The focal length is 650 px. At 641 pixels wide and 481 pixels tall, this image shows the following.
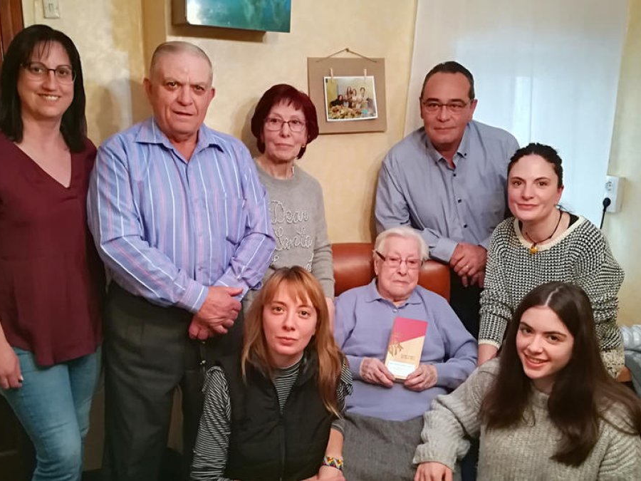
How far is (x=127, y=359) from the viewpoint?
5.74ft

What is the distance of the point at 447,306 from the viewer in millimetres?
2226

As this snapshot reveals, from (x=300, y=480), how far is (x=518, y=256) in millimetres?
990

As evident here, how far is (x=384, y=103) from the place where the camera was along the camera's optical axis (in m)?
2.63

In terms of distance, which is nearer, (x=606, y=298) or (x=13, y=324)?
(x=13, y=324)

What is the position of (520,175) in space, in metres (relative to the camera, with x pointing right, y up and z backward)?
(0.63, 0.20, -2.02)

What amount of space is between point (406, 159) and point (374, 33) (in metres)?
0.52

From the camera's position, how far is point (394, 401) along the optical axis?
1.96 m

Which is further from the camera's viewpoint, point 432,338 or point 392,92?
point 392,92

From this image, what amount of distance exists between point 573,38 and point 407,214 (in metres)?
1.19

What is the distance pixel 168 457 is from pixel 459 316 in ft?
4.05

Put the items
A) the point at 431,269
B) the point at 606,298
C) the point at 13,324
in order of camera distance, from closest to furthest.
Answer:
1. the point at 13,324
2. the point at 606,298
3. the point at 431,269

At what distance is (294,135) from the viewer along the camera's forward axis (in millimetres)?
2130

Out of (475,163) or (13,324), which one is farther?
(475,163)

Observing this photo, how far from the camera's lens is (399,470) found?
5.81ft

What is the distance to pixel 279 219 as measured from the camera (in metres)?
2.15

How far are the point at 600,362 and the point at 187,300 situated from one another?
1.06 m

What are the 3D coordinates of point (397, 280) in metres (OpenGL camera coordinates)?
(0.26, -0.13, -2.15)

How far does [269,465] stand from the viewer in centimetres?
168

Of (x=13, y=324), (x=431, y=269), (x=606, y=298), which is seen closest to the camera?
(x=13, y=324)

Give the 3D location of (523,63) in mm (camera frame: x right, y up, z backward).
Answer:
(884, 771, -2795)

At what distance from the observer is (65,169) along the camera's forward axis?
5.58 feet

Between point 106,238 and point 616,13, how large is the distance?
2.54m
